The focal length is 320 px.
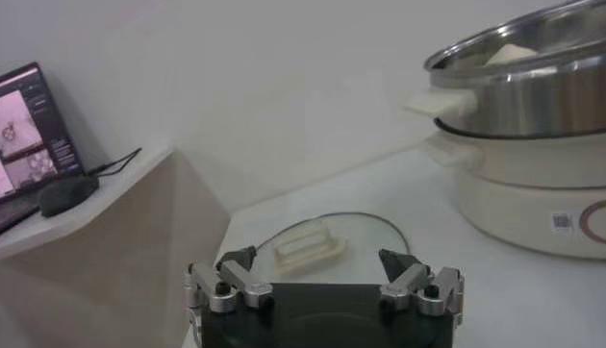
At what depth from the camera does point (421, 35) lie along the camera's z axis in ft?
2.103

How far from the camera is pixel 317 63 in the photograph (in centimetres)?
65.7

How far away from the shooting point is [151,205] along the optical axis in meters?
0.768

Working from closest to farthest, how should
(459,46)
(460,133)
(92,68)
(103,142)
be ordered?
(460,133), (459,46), (92,68), (103,142)

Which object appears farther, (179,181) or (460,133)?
(179,181)

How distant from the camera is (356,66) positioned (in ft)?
2.167

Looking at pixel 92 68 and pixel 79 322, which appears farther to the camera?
pixel 79 322

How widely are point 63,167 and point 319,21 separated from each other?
60.6cm

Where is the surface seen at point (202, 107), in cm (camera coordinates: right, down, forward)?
(-21.8, -14.5, 68.8)

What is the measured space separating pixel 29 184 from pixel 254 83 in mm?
523

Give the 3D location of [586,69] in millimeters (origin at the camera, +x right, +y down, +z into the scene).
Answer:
(212, -78, 233)

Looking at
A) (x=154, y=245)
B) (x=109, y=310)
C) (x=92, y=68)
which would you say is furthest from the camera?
(x=109, y=310)

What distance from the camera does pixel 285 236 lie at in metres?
0.562

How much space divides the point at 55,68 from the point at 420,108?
0.734m

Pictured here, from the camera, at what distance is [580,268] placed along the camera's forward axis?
315 mm

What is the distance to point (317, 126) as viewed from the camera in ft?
2.311

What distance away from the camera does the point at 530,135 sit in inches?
10.95

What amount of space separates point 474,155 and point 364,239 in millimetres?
212

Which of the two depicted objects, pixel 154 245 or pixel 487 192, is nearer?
pixel 487 192

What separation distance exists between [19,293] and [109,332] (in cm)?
24.9

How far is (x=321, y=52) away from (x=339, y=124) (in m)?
0.155

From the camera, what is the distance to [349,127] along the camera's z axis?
2.315 feet

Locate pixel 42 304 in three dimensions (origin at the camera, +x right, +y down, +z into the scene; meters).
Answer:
(-0.709, 0.355, 0.859)
